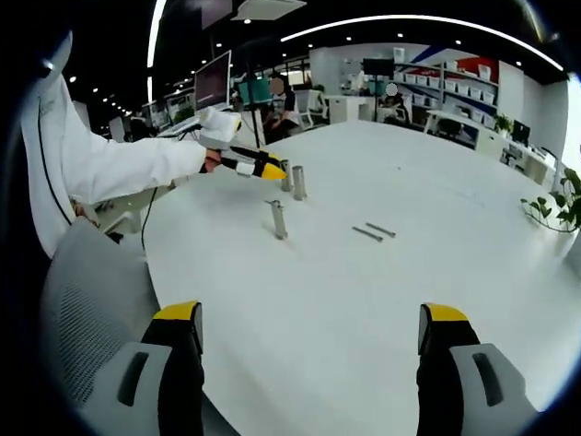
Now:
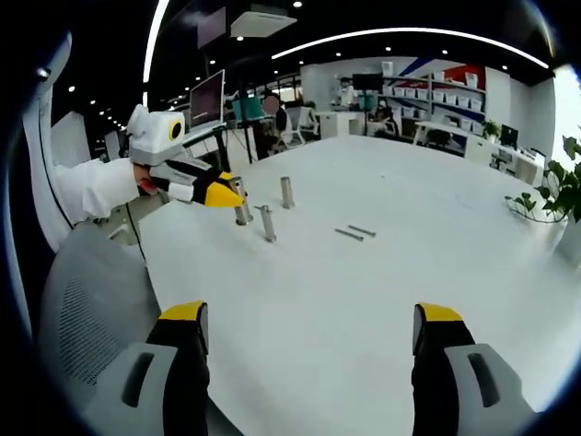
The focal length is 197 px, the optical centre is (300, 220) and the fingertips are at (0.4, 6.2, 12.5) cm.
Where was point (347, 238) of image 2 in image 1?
[365, 238]
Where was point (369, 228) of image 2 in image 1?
[388, 227]
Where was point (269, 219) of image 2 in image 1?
[280, 215]
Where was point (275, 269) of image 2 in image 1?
[285, 267]
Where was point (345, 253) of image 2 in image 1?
[360, 253]
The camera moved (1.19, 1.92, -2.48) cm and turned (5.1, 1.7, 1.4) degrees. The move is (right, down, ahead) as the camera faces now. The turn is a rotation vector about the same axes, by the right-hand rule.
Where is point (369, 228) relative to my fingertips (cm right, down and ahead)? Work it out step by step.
Match in image 1: (388, 227)
Lens distortion: too large to triangulate
Estimated depth ≈ 32.9 cm
Right of the camera ≈ 12.2 cm
Down from the camera ≈ 1.3 cm
Offset = (right, down, depth) − fingertips = (12.2, 1.3, 32.9) − (0.4, 6.2, 12.5) = (11.8, -4.9, 20.4) cm
Between the fingers? no
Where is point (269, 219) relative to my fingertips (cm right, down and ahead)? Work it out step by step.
Match in image 1: (280, 215)
Lens distortion: small
With the camera's turn undone = (280, 215) rotated by (-5.1, -1.7, -1.4) degrees = (274, 233)
Disparity in y = 233 − 219 = 14 px
Pixels from centre = 233 − 220 = 13 px
Depth = (focal length × move down − pixels from centre × move ahead) / disparity = (197 × 1.92 − 13 × (-2.48)) / 14 = (378.24 − (-32.24)) / 14 = 410.48 / 14 = 29.3 cm
Right of the camera = (x − centre x) × depth / focal length = (269 − 300) × 29.3 / 197 = -4.6 cm
Down from the camera = (y − centre y) × depth / focal length = (219 − 220) × 29.3 / 197 = -0.1 cm
Offset = (right, down, depth) − fingertips = (-4.6, -0.1, 29.3) − (0.4, 6.2, 12.5) = (-5.0, -6.3, 16.8) cm
Between the fingers? no
